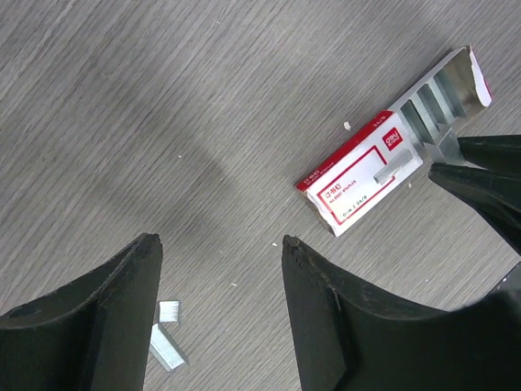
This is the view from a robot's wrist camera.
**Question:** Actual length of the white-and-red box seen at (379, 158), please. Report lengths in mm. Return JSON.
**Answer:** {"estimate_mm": 68}

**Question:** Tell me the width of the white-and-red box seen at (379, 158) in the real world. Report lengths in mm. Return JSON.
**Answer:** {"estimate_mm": 39}

